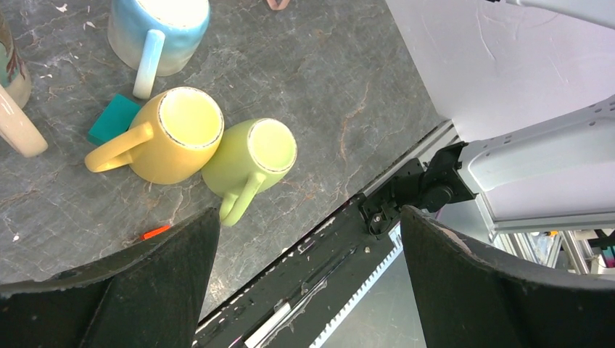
Q: In this photo, which way must the yellow mug at 167,145 travel vertically to reach the blue-grey mug at 157,29: up or down?
A: up
Q: Quick check: is the green mug at 250,162 left or right of the hand in the frame?
A: left
Q: Compared with the blue-grey mug at 157,29, is the green mug at 250,162 on the right or the left in the picture?
A: right
Q: In this photo, is the gripper on the left or the right side of the yellow mug at 167,145?
A: right
Q: Picture-wise, does getting the green mug at 250,162 to the blue-grey mug at 157,29 require moving it down or up?
A: up
Q: Would 280 mm of travel straight ahead put the fingertips further forward than the green mug at 250,162? Answer yes or no.
A: yes
